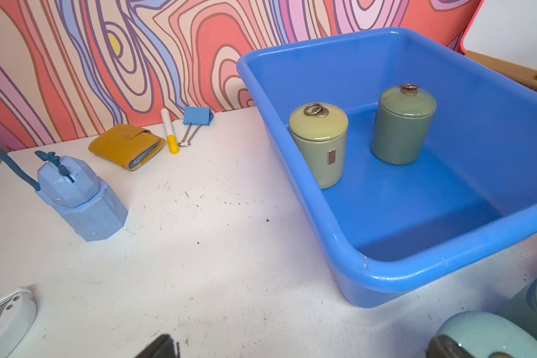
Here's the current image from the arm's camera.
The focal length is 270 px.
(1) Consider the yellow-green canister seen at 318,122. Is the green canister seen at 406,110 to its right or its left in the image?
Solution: right
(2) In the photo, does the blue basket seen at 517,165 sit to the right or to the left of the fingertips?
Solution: right
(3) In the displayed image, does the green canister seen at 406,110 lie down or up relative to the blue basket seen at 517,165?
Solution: up
